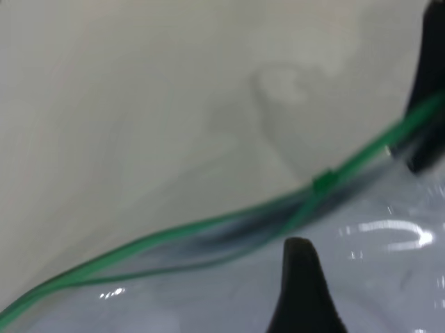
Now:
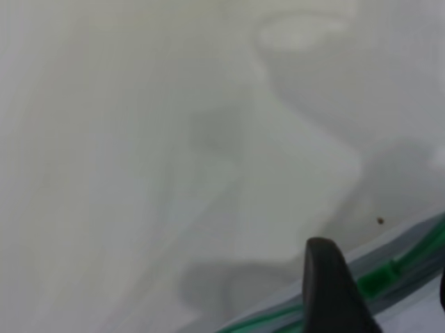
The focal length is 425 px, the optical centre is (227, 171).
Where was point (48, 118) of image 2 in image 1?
[69, 121]
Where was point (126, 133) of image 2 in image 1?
[135, 143]
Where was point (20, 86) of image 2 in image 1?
[48, 89]
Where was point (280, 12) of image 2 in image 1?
[281, 58]
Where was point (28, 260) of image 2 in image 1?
[37, 242]
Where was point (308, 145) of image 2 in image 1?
[289, 174]
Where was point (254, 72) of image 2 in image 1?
[252, 106]
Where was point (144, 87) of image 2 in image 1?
[156, 106]
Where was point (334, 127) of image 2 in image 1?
[313, 163]
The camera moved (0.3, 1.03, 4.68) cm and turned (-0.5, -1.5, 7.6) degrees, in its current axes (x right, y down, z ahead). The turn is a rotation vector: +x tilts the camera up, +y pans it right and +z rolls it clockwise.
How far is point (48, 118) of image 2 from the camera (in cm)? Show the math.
Same point in image 1: (69, 121)
Lens distortion: small
Corrected for the turn = (69, 121) rotated by (0.5, 1.5, -7.6) degrees = (76, 138)
Disparity in x = 76 - 48 = 28 px
Pixels from centre = 76 - 227 = -151 px
Depth = (focal length · move right - pixels from centre · move ahead) / disparity = (425 · 0.3 - (-151) · 4.68) / 28 = (127.5 - (-706.68)) / 28 = 834.18 / 28 = 29.8 cm
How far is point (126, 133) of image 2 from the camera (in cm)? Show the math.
Same point in image 1: (135, 143)
Lens distortion: small
Corrected for the turn = (135, 143) rotated by (0.5, 1.5, -7.6) degrees = (143, 151)
Disparity in y = 151 - 133 = 18 px
Pixels from centre = 151 - 171 = -20 px
Depth = (focal length · move down - pixels from centre · move ahead) / disparity = (425 · 1.03 - (-20) · 4.68) / 18 = (437.75 - (-93.6)) / 18 = 531.35 / 18 = 29.5 cm
